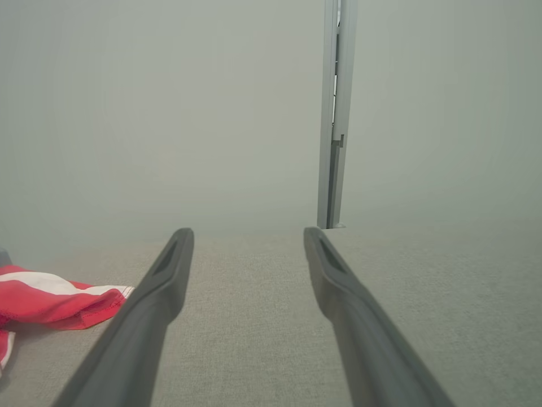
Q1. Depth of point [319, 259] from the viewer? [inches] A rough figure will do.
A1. approx. 3 inches

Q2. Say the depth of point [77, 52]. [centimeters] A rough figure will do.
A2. approx. 60 centimeters

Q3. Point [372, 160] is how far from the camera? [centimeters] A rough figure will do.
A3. approx. 79 centimeters

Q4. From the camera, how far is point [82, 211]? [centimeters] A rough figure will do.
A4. approx. 73 centimeters

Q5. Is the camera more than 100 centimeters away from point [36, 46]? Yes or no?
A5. no

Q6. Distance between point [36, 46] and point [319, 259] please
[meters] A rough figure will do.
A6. approx. 0.83 meters

